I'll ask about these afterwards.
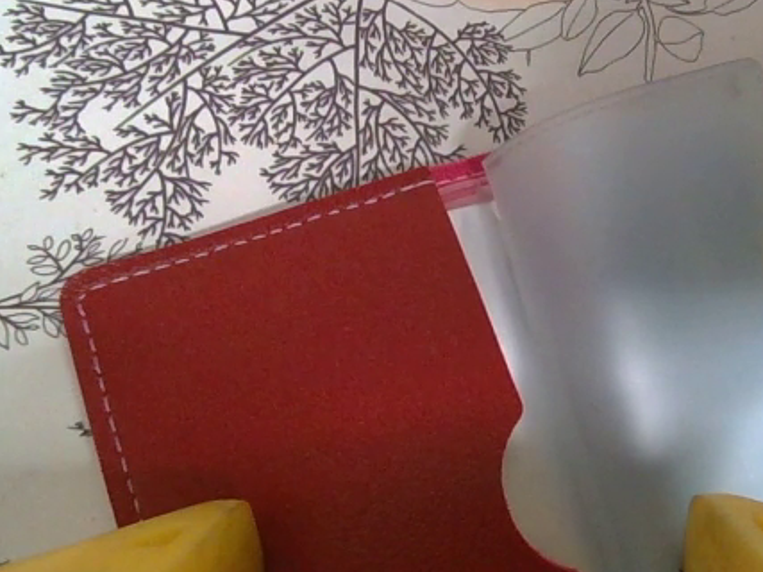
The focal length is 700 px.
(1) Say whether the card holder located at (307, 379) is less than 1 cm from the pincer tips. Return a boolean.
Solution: False
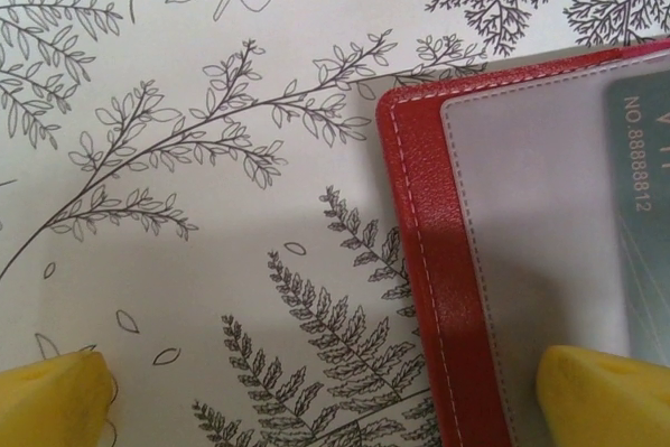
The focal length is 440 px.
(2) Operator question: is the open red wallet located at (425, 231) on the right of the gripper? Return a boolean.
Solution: True
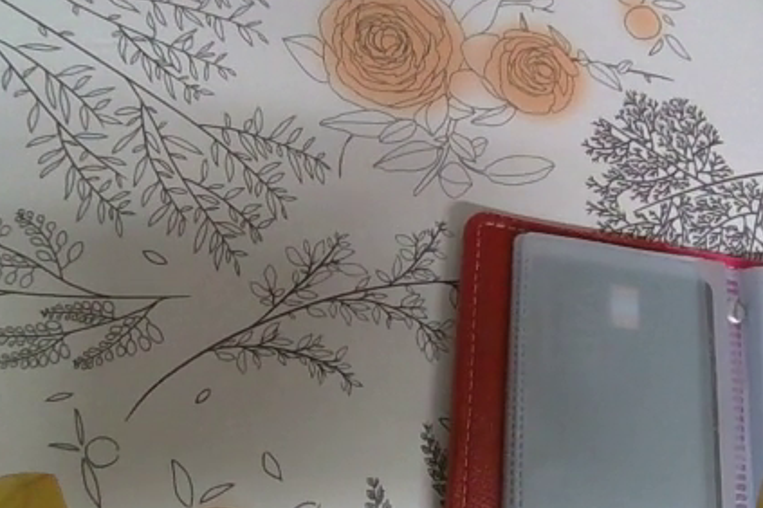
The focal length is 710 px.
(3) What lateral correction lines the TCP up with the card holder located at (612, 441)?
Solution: Taken left-right from the claw, the card holder located at (612, 441) is located 4.9 cm right.
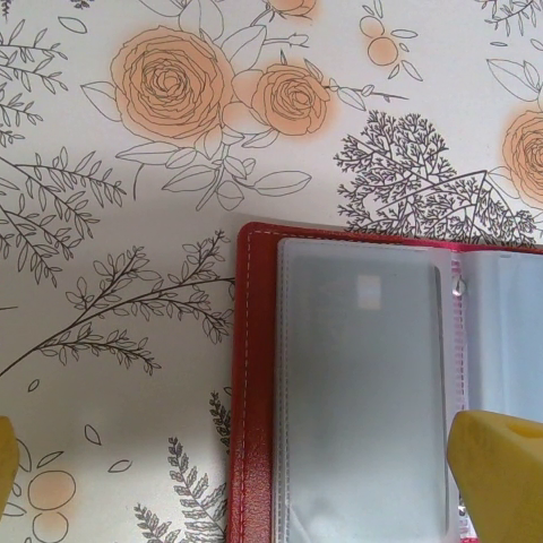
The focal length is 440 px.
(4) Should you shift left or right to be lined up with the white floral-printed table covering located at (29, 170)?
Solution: For alignment with the white floral-printed table covering located at (29, 170), the direction of travel is left.
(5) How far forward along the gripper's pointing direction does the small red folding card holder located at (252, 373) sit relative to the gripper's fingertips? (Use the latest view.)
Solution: For the fingertips to be even with the small red folding card holder located at (252, 373), the arm must advance 4.0 cm.
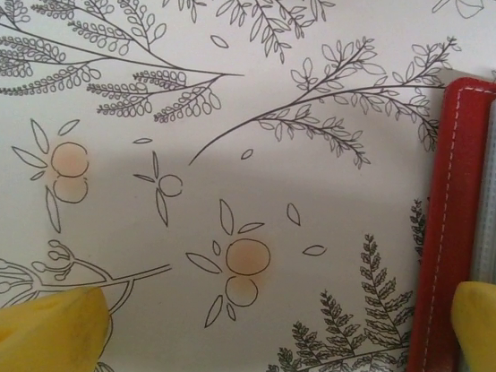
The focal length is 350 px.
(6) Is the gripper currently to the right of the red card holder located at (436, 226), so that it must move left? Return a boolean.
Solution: False
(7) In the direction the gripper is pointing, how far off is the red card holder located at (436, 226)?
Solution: For the fingertips to be even with the red card holder located at (436, 226), the arm must advance 1.4 cm.
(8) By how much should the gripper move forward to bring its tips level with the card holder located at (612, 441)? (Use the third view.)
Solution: The fingertips would draw even with the card holder located at (612, 441) after a forward move of 6.4 cm.
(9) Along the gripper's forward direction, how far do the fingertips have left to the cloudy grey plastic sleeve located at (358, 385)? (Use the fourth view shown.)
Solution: For the fingertips to be even with the cloudy grey plastic sleeve located at (358, 385), the arm must advance 4.1 cm.
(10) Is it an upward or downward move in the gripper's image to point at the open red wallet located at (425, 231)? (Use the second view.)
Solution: In the wrist camera image, pointing straight at the open red wallet located at (425, 231) requires the gripper to move up.
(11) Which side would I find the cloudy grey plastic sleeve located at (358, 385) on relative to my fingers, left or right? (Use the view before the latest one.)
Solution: To grasp the cloudy grey plastic sleeve located at (358, 385), the jaws have to slide right.
